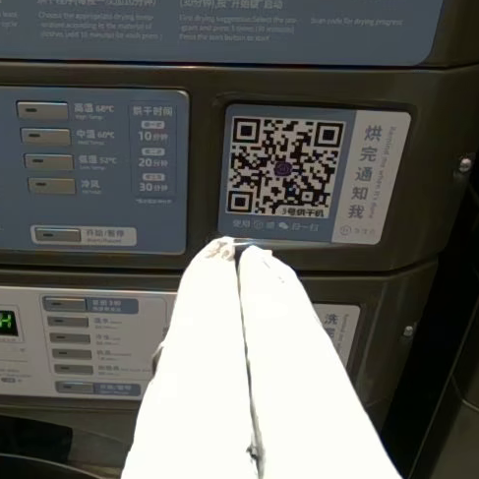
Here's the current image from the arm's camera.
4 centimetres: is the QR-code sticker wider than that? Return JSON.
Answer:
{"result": true}
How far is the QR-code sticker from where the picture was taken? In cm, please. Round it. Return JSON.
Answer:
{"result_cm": 36}
